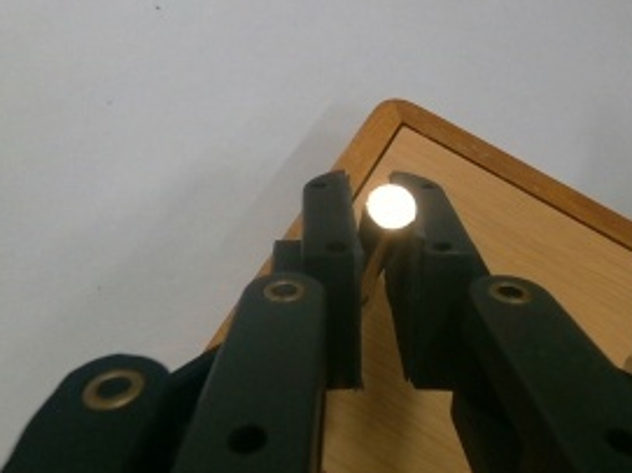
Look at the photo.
Judging by eye, the point at (311, 245) is 8.2 cm from the camera.
The straight-line distance between the point at (311, 245) and the point at (427, 353) is 2.5 cm.
The actual distance between the point at (416, 250) and the point at (169, 397) is close to 4.3 cm.
The extra depth of the point at (19, 87) over the point at (479, 262) is 5.4 cm.
The point at (427, 353) appears at a camera distance of 8.1 cm.
